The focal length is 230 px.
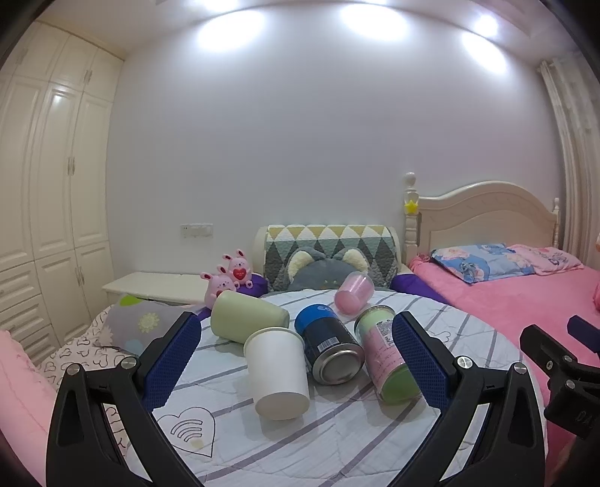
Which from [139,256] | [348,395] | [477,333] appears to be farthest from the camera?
[139,256]

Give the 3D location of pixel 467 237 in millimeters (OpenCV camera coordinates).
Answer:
(1093, -55, 1166)

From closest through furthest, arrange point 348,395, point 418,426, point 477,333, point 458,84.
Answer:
point 418,426 → point 348,395 → point 477,333 → point 458,84

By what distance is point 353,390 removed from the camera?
0.729 feet

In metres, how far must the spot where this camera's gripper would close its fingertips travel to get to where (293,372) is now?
0.107

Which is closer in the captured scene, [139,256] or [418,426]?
[418,426]

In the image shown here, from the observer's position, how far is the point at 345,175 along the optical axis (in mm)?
1212

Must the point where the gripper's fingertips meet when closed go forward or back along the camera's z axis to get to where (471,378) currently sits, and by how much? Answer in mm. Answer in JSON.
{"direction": "back", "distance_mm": 79}

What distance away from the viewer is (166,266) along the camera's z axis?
57.31 inches

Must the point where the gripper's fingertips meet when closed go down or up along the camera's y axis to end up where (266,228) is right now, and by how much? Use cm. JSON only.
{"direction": "up", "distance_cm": 13.0}

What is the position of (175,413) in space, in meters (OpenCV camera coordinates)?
(-0.126, 0.176, 0.172)

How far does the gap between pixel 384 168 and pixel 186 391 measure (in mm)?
1307

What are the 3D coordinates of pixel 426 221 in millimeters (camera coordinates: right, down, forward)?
(759, -143, 1179)

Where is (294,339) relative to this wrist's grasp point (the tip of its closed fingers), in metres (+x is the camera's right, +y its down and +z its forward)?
(0.000, 0.070, 0.114)

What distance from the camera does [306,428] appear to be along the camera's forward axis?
171 millimetres

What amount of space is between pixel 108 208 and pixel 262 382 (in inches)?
78.53

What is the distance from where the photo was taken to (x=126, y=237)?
1.448 meters

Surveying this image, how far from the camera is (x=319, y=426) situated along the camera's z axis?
173mm

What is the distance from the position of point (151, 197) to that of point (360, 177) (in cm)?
136.8

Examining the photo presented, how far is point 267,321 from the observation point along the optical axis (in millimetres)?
305

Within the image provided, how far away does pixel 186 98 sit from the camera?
47.00 inches

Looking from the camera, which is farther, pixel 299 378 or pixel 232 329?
pixel 232 329

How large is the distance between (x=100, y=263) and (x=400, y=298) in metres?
2.025

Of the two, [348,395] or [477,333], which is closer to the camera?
[348,395]

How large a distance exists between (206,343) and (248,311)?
0.308 ft

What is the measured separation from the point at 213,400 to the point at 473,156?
1707 millimetres

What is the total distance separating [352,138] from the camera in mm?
1164
